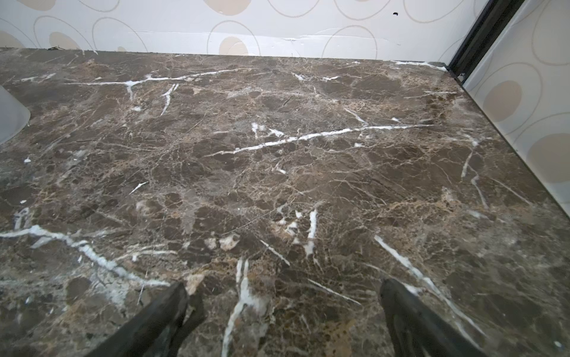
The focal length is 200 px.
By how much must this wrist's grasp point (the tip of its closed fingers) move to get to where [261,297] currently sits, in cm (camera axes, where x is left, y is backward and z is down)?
(1.6, -5.0, 3.1)

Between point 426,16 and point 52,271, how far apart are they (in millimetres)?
552

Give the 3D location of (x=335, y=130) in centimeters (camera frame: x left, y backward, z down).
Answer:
(-6.2, -24.4, -5.3)

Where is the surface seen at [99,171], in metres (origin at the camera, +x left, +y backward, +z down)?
(0.194, -0.207, -0.006)

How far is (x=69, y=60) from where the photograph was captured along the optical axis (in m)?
0.336

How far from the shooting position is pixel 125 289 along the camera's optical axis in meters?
0.146

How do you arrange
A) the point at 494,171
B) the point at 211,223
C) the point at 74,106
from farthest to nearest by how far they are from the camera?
the point at 74,106, the point at 494,171, the point at 211,223

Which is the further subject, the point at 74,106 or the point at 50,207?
the point at 74,106

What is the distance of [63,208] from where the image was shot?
182 mm

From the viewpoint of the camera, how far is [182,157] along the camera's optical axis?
0.218 metres

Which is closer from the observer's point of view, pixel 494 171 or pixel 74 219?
pixel 74 219

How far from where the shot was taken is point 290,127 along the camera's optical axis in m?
0.247

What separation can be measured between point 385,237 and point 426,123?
168mm

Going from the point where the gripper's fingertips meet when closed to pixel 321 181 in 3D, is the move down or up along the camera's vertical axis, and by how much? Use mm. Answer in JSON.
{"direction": "up", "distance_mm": 46}

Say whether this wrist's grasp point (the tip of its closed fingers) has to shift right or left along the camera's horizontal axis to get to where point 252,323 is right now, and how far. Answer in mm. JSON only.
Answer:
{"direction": "left", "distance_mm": 21}

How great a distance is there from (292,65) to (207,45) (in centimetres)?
18.2

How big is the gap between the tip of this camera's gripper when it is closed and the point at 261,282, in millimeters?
63

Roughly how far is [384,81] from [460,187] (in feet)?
0.601

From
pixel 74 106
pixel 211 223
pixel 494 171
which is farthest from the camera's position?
pixel 74 106

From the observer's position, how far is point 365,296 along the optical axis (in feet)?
0.475

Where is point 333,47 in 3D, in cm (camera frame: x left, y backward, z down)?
(-9.0, -37.3, -22.8)

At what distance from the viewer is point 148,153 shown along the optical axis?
0.221 meters

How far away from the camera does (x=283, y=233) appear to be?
171 mm

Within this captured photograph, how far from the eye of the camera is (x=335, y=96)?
28.4 cm

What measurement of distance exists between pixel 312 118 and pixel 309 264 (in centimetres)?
16.9

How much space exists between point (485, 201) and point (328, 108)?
18.8 centimetres

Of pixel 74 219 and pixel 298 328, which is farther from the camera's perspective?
pixel 74 219
